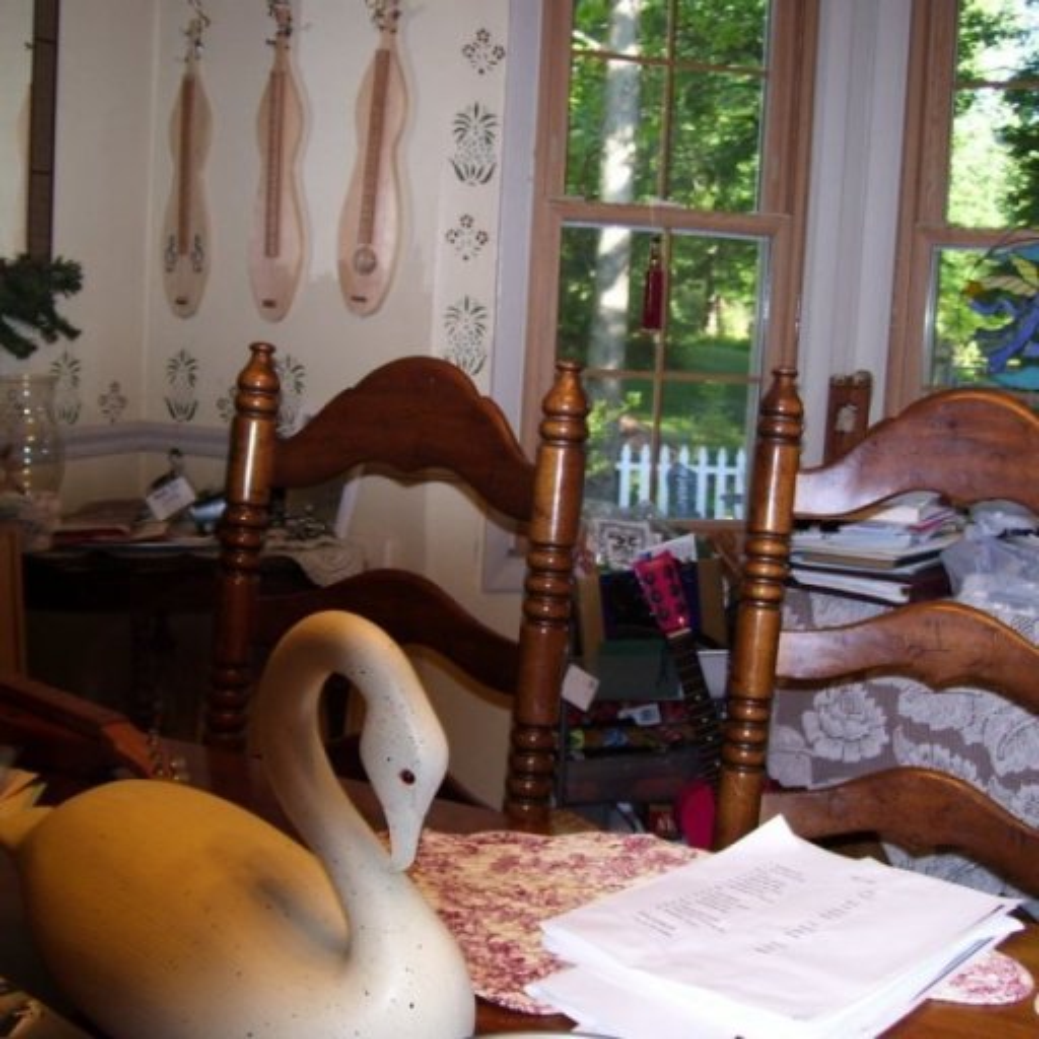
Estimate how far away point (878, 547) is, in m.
2.197
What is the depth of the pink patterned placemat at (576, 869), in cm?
89.8
